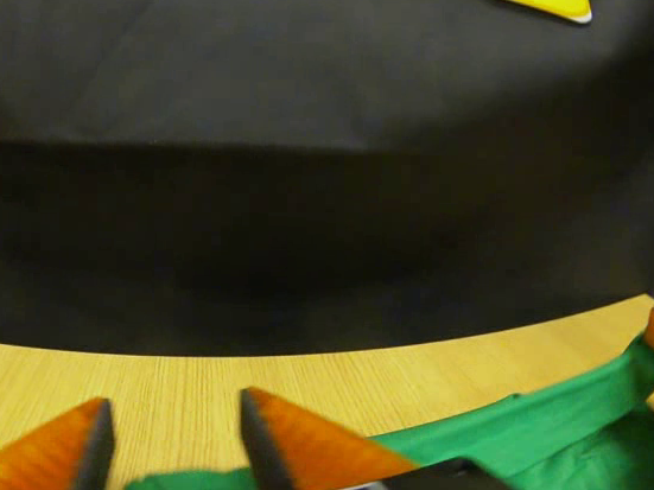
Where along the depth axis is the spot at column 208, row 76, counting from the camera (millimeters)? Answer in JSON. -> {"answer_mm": 174}
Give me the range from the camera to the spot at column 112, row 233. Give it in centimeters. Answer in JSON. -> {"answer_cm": 20.1}
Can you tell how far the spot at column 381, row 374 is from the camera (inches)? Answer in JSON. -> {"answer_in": 9.7}
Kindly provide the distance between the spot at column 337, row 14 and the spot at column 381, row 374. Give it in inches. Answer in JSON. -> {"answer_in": 9.9}
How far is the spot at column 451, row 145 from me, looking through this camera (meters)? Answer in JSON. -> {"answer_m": 0.241}
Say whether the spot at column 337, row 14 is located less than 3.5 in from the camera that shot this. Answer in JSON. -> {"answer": false}
